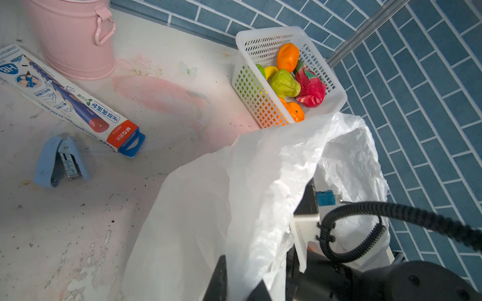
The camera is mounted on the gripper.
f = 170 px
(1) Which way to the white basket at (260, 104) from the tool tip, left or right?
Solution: Right
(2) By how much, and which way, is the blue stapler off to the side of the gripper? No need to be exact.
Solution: 231 mm to the left
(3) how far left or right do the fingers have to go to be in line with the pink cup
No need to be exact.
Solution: 210 mm to the left
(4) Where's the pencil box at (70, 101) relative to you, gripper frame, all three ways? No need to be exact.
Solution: 239 mm to the left, 51 mm up and 193 mm forward
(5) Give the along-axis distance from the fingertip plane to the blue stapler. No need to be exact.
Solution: 136 mm
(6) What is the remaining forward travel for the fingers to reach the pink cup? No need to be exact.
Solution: 201 mm
